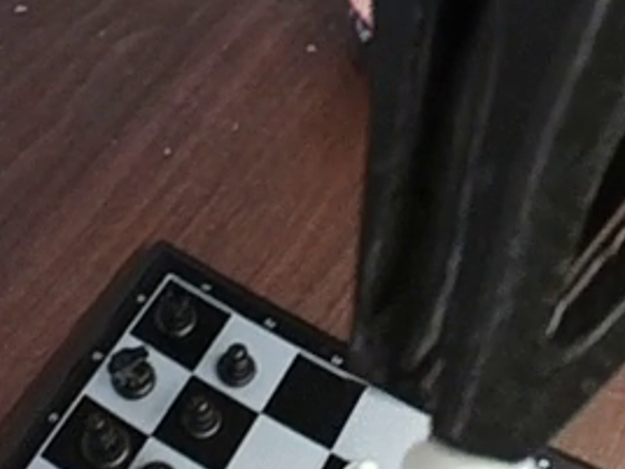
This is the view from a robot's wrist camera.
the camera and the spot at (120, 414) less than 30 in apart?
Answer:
Yes.
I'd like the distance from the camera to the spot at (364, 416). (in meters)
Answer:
The camera is 0.314 m from the spot at (364, 416).
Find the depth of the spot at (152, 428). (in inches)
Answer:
Its depth is about 11.8 in.
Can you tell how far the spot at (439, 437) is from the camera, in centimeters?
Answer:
Its depth is about 8.7 cm.
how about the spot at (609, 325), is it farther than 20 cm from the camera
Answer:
No.
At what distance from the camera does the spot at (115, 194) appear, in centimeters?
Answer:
Looks like 37.1 cm.
